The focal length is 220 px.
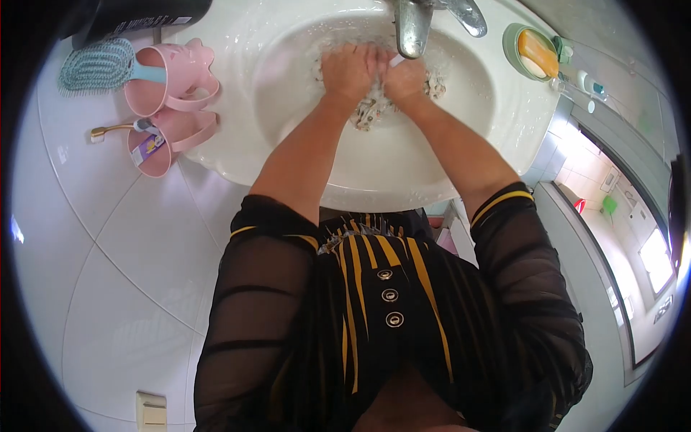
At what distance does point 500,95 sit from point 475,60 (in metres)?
0.080

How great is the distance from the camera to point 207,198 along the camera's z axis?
462mm

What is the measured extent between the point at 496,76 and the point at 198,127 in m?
0.492

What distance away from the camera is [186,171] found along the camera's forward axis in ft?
1.220

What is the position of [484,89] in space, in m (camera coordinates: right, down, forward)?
(0.237, -0.215, 0.292)

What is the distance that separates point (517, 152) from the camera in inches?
14.15

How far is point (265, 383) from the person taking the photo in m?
0.111

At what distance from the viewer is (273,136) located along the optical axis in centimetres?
33.9

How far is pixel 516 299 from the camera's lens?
145 millimetres

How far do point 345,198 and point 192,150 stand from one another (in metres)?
0.305

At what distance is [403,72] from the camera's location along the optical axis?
0.299 metres

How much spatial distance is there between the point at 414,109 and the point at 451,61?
139mm

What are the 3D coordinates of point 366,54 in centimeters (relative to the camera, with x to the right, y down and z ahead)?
(2.6, -25.3, 29.2)

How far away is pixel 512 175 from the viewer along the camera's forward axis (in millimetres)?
210

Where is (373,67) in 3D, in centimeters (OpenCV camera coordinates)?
(3.9, -23.5, 30.5)

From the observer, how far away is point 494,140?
1.121ft
